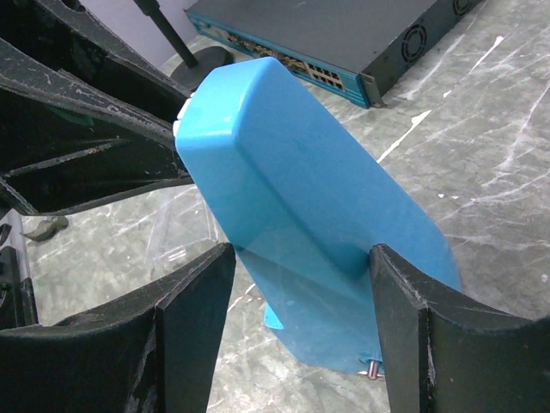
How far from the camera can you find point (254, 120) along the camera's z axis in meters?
0.11

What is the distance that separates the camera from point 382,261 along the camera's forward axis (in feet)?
0.39

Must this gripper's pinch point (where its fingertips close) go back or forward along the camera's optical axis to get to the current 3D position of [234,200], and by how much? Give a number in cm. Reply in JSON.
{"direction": "back", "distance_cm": 2.3}

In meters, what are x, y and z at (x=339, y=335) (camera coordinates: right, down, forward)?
(0.033, 0.066, 0.188)

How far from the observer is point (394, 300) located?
0.10 metres

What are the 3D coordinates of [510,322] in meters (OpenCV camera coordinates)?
(0.043, 0.021, 0.064)

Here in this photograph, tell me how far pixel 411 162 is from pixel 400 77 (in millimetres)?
119

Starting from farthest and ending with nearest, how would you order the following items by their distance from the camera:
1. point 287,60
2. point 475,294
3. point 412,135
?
point 287,60 > point 412,135 > point 475,294

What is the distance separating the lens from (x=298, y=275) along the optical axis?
0.492ft

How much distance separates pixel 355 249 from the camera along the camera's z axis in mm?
141

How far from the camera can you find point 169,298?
0.303ft

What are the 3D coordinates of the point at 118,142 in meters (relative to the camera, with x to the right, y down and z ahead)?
(-0.058, -0.024, 0.147)

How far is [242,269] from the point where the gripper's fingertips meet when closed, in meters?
0.20

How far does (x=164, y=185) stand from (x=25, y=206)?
55 mm

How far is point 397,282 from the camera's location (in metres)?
0.10

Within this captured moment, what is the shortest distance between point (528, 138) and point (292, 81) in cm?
24.4

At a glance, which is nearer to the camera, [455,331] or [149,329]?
[455,331]

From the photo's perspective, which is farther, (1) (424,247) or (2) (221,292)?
(1) (424,247)

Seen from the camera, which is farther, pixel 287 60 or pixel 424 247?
pixel 287 60

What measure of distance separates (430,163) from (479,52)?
142 millimetres

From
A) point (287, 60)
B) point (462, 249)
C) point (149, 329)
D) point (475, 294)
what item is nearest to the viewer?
point (149, 329)

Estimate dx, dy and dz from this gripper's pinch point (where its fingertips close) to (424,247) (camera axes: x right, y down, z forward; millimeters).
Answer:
(64, 2, 31)

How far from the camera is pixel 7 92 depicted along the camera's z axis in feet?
0.46

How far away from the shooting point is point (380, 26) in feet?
1.22

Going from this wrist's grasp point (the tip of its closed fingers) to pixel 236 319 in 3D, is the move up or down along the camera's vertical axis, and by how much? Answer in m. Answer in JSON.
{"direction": "down", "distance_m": 0.074}

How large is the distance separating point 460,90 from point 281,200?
0.29 metres

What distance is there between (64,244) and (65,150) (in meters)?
0.39
